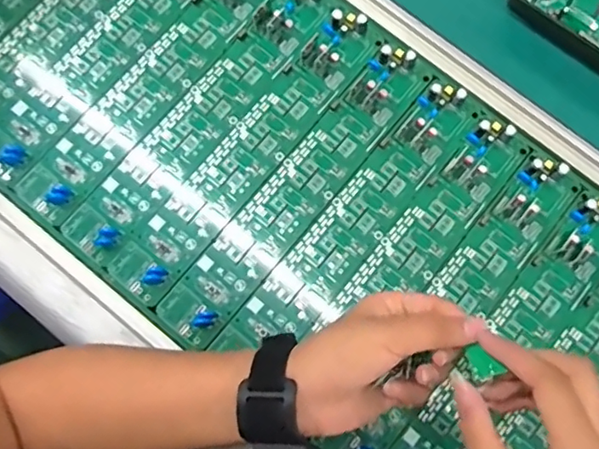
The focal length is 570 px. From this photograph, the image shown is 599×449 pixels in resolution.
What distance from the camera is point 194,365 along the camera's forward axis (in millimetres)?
353

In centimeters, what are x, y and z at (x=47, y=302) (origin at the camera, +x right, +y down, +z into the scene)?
(-17.7, 5.5, 40.9)

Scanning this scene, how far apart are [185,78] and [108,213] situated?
0.123 metres

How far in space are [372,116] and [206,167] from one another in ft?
0.443

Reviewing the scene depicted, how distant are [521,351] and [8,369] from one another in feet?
1.017

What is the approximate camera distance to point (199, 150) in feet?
1.457

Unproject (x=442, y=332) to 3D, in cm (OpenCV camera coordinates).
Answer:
(8.0, 6.1, 31.4)

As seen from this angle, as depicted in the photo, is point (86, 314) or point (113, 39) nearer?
point (86, 314)

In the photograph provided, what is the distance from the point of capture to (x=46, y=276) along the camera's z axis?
41.6 cm

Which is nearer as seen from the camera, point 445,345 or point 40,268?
point 445,345

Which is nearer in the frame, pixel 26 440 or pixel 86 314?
pixel 26 440

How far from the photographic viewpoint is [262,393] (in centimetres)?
31.5

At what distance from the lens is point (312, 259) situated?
1.385 ft

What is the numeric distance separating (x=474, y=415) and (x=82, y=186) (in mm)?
324

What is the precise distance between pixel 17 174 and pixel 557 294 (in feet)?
1.374

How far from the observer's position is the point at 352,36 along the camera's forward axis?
17.92 inches

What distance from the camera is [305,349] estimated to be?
32.9cm

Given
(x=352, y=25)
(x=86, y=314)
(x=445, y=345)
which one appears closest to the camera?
(x=445, y=345)

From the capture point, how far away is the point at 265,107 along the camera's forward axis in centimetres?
44.8

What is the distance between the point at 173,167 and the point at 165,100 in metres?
0.055

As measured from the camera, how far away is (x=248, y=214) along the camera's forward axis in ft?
1.415

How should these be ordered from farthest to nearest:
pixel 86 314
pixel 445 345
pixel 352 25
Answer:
pixel 352 25 > pixel 86 314 > pixel 445 345

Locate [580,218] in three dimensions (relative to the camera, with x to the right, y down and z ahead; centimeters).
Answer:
(21.2, -0.4, 41.4)
